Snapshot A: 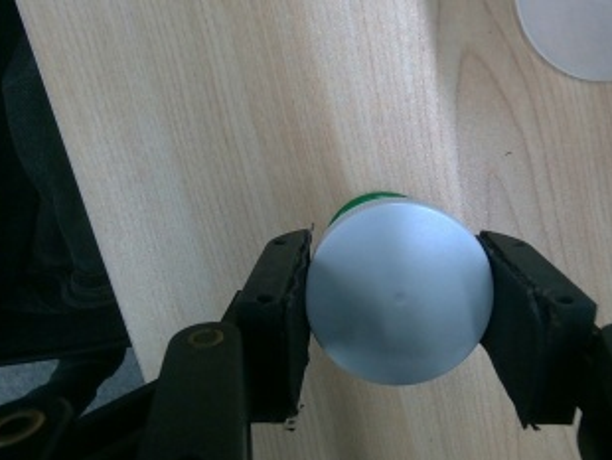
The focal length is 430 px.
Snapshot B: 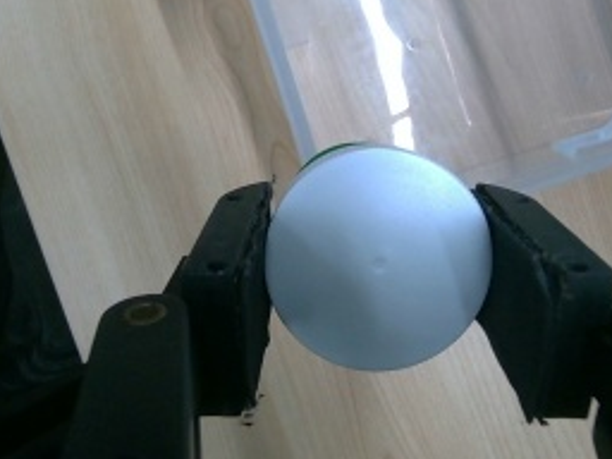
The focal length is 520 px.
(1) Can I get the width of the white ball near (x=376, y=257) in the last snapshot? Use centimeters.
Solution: Around 3.9 cm, I'd say.
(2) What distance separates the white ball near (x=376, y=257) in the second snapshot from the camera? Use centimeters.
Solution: Depth: 8.9 cm.
